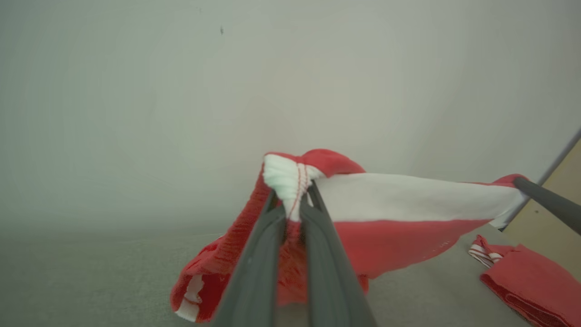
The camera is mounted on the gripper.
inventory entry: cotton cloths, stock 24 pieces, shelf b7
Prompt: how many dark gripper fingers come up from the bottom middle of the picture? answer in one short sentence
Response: there are two gripper fingers coming up from the bottom.

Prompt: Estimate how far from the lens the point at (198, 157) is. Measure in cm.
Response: About 35.7 cm

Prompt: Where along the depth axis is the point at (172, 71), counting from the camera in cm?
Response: About 29.0 cm

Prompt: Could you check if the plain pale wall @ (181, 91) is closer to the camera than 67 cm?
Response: Yes

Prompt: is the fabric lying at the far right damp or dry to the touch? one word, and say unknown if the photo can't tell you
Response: unknown

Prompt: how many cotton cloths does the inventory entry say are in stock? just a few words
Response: 24 pieces

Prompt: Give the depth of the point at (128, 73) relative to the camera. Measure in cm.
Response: About 27.4 cm

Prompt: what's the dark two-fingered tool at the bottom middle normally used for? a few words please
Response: gripping and holding things

